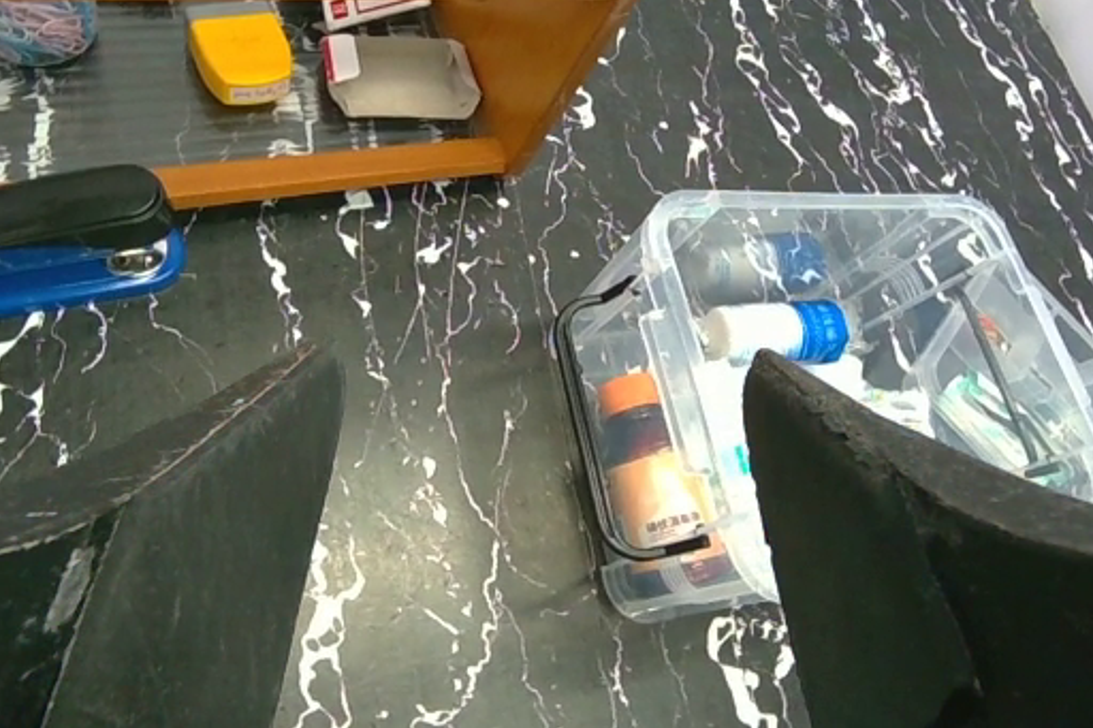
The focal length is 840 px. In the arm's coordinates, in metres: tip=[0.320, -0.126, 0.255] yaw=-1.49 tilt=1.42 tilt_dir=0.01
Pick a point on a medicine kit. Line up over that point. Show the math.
Medicine kit: pixel (901, 295)
Going straight down, the gripper lands at: (313, 585)
Offset right in the picture: about 0.287 m
Offset up in the picture: about 0.161 m
Picture right, in the arm's axes = (cos(yaw), sin(yaw)) = (cos(-1.49), sin(-1.49)) = (0.081, -0.997)
Picture up, in the arm's axes = (-sin(yaw), cos(yaw)) = (0.997, 0.081)
Move = offset right * picture right + offset up * picture up = 0.287 * (0.081, -0.997) + 0.161 * (0.997, 0.081) = (0.184, -0.273) m
Goal = tip + move = (0.320, -0.126) + (0.184, -0.273) = (0.504, -0.399) m
Distance to move = sqrt(0.184^2 + (-0.273)^2) = 0.329 m
Lined up before moving (within 0.02 m)? 0.329 >= 0.02, so no
